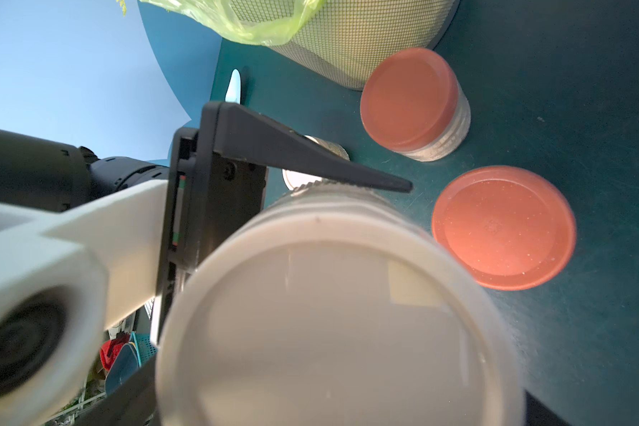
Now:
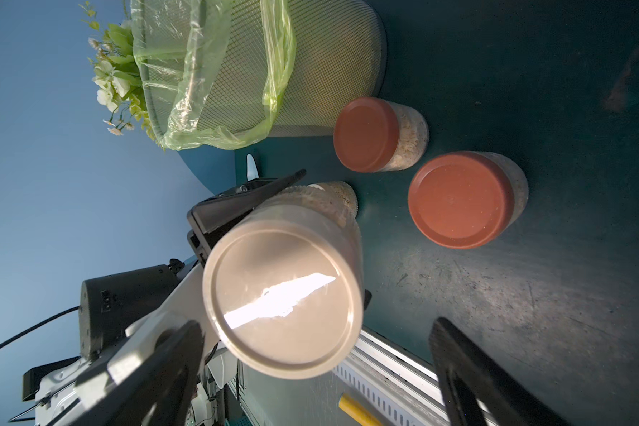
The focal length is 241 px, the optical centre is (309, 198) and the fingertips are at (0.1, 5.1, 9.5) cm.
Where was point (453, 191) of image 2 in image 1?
[502, 216]
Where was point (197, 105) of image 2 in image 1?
out of view
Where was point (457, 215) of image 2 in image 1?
[493, 246]
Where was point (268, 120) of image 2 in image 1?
[296, 19]
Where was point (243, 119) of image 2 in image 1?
[255, 3]
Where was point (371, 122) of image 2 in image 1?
[425, 89]
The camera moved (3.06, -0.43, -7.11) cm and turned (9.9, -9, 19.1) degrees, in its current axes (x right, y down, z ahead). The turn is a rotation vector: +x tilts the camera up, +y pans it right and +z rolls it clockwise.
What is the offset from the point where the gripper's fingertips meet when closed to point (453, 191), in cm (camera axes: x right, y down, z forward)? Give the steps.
Same point in image 1: (502, 216)
Lens distortion: small
With the camera's turn undone = (502, 216) rotated by (-9.9, 9, -19.1) degrees = (576, 182)
Parallax in x = 576 - 453 = 123 px
Pixels from centre = 576 - 309 = 267 px
Depth = (focal length × move right - pixels from centre × move ahead) / parallax = (241 × 3.06 - 267 × (-7.11)) / 123 = (737.46 - (-1898.37)) / 123 = 2635.83 / 123 = 21.4 cm
Right of the camera = (x - centre x) × depth / focal length = (453 - 309) × 21.4 / 241 = 12.8 cm
Down from the camera = (y - centre y) × depth / focal length = (191 - 198) × 21.4 / 241 = -0.6 cm
From the fingertips = (right, down, depth) - fingertips = (12.8, -0.6, 21.4) - (0.1, 5.1, 9.5) = (12.7, -5.7, 11.9) cm
Would closing now pinch that exact spot? no
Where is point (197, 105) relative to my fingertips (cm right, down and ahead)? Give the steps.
Same point in image 1: out of view, so can't triangulate
Depth ≈ 20.4 cm
Right of the camera ≈ -9.6 cm
Down from the camera ≈ -7.3 cm
From the fingertips = (right, down, depth) - fingertips = (-9.6, -7.3, 20.4) - (0.1, 5.1, 9.5) = (-9.7, -12.4, 10.9) cm
Would closing now pinch that exact spot? no
